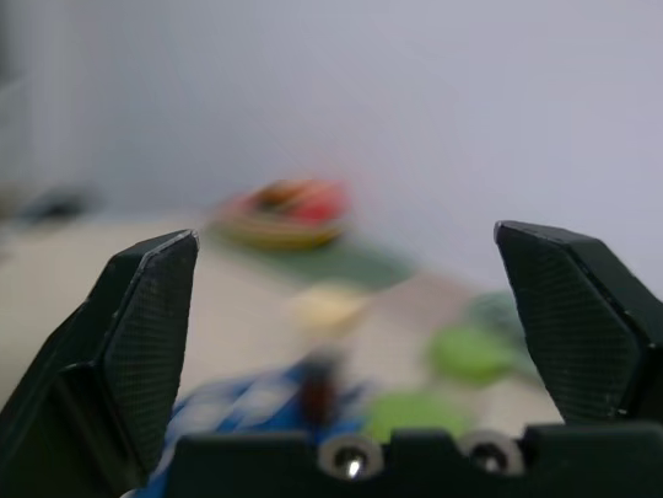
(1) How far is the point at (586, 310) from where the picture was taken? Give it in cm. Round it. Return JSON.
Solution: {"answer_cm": 7}
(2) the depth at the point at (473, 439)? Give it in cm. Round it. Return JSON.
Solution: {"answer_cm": 5}
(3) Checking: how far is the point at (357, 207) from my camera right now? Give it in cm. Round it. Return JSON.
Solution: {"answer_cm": 77}
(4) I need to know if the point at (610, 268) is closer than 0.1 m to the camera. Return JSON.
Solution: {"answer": true}
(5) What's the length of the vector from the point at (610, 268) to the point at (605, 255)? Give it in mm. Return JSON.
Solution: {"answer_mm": 4}
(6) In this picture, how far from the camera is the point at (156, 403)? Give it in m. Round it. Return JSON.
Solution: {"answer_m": 0.08}
